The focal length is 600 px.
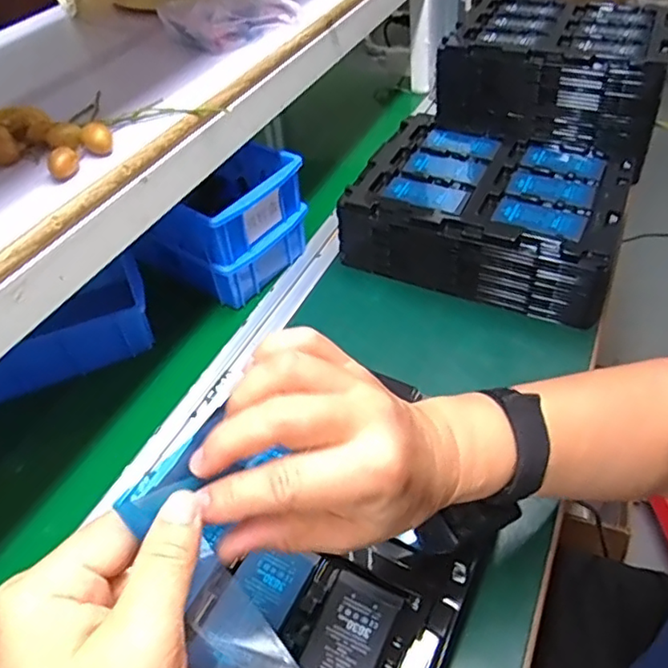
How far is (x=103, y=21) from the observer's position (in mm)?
625

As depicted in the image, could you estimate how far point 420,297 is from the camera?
636 millimetres

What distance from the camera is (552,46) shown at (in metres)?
0.716

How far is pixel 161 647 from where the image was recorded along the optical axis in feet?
0.655

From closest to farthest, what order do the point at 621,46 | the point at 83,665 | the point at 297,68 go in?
the point at 83,665 < the point at 297,68 < the point at 621,46

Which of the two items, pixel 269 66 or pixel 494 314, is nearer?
pixel 269 66

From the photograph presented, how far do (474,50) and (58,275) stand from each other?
0.580m

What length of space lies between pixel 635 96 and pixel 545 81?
107 millimetres

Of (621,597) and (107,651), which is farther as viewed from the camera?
(621,597)

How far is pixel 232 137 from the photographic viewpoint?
52.3 centimetres

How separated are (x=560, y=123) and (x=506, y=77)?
0.302ft

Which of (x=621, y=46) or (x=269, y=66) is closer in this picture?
(x=269, y=66)

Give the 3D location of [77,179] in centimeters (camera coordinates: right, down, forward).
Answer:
(-17.2, -10.5, 40.9)

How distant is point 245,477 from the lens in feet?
0.811

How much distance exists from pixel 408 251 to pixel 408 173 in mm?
97

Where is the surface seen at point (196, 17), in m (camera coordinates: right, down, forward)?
(-0.123, -0.285, 0.533)

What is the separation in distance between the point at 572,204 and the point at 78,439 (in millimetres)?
574

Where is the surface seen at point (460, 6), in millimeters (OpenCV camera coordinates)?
(195, -502, 883)

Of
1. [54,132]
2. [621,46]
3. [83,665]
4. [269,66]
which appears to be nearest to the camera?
[83,665]

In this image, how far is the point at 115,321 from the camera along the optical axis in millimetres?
572

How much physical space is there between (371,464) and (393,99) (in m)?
0.903

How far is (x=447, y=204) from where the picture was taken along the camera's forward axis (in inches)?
23.87

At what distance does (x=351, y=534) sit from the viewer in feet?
0.897
